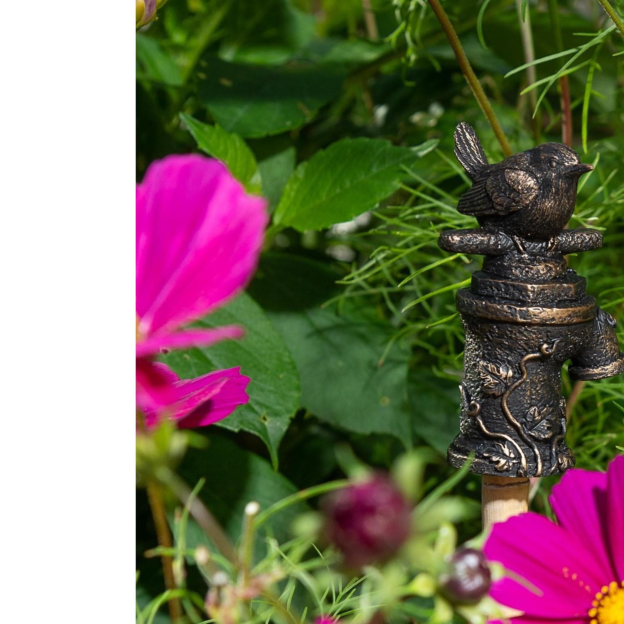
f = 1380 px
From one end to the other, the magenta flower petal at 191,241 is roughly 4.2 cm.
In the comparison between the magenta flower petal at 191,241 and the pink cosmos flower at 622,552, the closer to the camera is the magenta flower petal.
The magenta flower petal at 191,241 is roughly 3.0 cm across.
